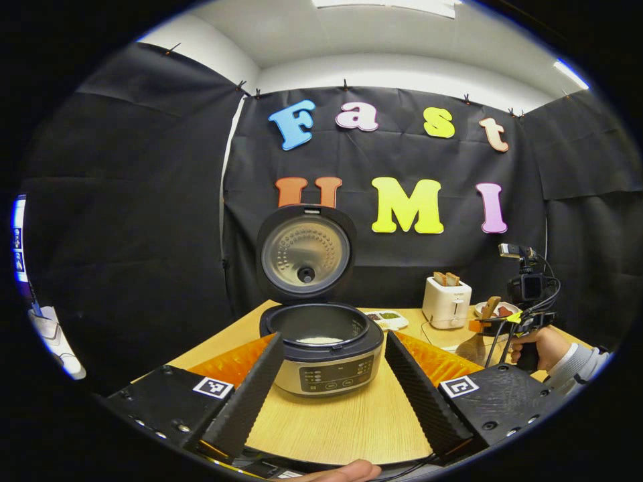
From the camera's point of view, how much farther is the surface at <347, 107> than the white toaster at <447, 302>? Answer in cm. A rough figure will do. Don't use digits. forty-one centimetres
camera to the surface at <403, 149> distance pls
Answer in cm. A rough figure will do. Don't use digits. ninety-six centimetres
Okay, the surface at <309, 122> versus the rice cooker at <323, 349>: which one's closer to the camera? the rice cooker at <323, 349>
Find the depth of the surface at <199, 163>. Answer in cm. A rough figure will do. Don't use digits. eighty-seven centimetres
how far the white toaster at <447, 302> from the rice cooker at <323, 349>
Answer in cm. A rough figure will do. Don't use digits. forty-nine centimetres
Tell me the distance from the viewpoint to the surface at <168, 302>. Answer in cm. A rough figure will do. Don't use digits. seventy-four centimetres
